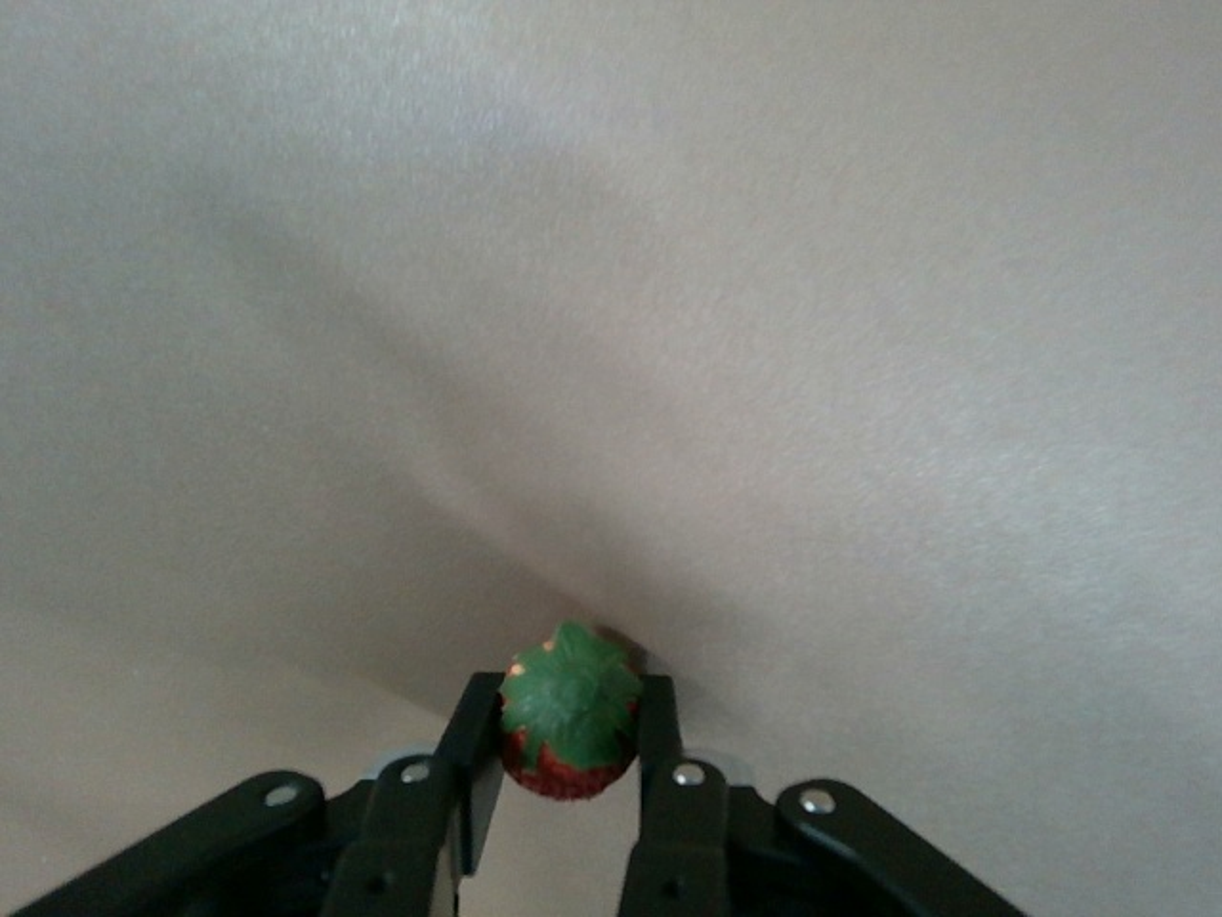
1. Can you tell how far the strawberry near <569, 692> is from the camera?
Approximately 13.7 cm.
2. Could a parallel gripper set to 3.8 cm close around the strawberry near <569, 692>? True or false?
true
